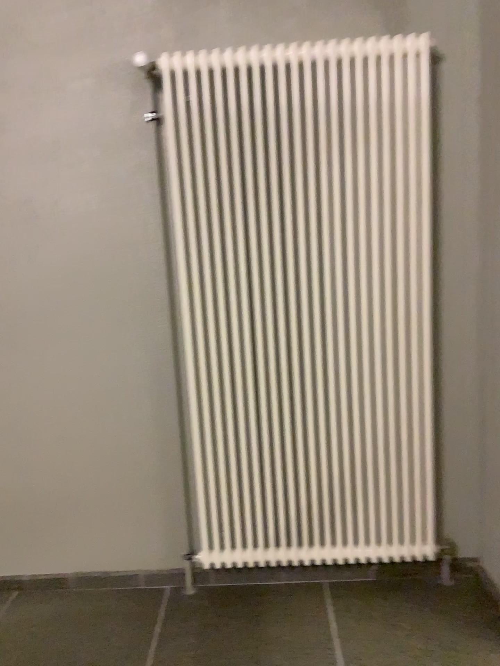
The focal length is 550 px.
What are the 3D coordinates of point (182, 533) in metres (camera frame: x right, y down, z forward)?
(-0.29, 0.90, 2.39)

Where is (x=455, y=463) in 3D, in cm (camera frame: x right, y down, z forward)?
(86, 58, 231)

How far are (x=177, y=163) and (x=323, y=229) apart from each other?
588 mm

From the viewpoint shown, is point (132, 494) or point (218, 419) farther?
point (132, 494)

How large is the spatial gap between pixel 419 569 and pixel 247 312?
1.33m

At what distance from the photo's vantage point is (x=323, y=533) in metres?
2.24

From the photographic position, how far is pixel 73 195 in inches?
85.7

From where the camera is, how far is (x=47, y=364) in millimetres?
2289

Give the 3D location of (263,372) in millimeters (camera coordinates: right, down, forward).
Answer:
(57, 186, 2217)

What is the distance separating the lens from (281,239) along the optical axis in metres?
2.09

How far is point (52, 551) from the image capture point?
7.94 ft

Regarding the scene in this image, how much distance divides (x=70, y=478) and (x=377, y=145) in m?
1.83

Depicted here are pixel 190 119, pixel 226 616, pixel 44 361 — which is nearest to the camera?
pixel 190 119

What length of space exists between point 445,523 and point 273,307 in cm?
122

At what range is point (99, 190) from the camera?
2.17 meters

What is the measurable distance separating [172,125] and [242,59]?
335 mm

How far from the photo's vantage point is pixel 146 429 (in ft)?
7.60

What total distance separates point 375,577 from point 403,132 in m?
1.78

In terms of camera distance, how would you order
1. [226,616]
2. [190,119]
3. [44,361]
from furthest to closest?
[44,361] > [226,616] > [190,119]

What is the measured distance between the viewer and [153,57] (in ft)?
6.72

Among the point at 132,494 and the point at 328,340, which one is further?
the point at 132,494

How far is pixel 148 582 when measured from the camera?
2.37m
